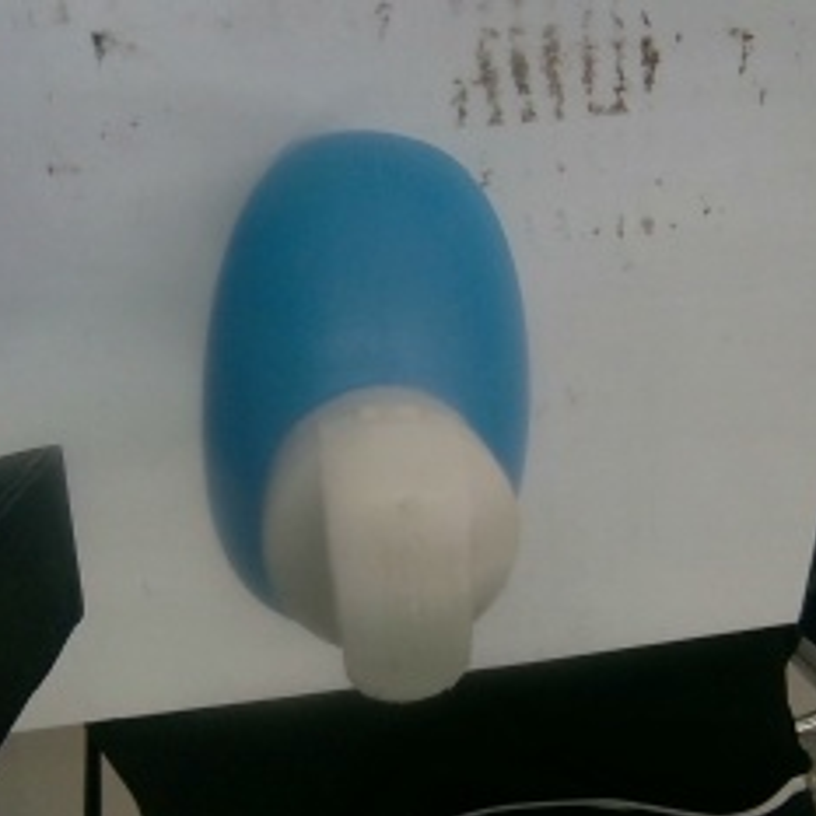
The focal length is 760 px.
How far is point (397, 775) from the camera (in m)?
0.442
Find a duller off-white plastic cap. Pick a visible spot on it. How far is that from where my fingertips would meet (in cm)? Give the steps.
Where the fingertips would meet: pixel (426, 471), depth ~ 11.4 cm
Duller off-white plastic cap: pixel (397, 544), depth ~ 8.9 cm
Ahead = object depth - fingertip depth = 8.9 - 11.4 = -2.5 cm
Right of the fingertips ~ -0.5 cm
Down from the fingertips ~ 0.7 cm
Total distance = sqrt(ahead**2 + right**2 + down**2) = sqrt((-2.5)**2 + (-0.5)**2 + 0.7**2) = 2.6 cm
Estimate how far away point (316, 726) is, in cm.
42.0
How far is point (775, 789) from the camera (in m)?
0.478
